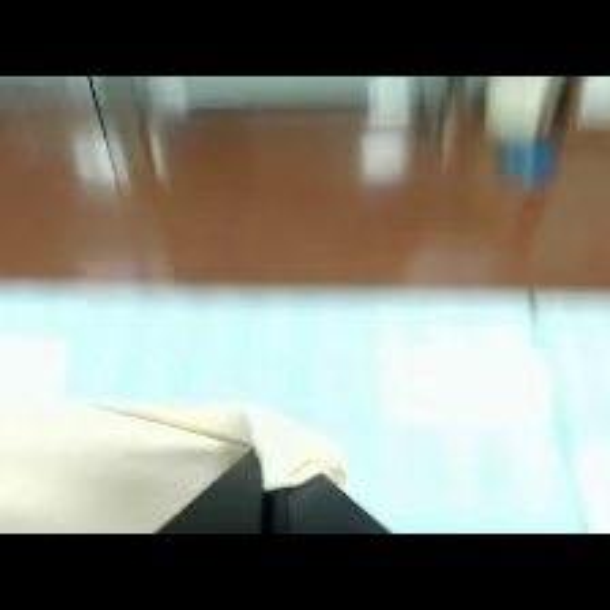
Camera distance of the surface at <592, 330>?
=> About 0.800 m.
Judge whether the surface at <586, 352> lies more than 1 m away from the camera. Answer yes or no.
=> No.
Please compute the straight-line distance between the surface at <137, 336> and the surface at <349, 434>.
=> About 0.319 m.
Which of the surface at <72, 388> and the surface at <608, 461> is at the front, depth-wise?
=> The surface at <608, 461>.
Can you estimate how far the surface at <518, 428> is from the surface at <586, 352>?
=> About 0.151 m.
